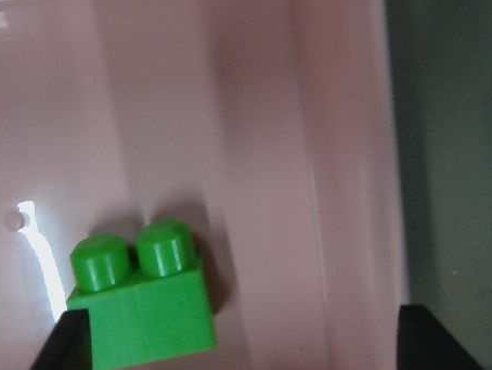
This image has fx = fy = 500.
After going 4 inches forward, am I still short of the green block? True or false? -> false
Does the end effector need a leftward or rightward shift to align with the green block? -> left
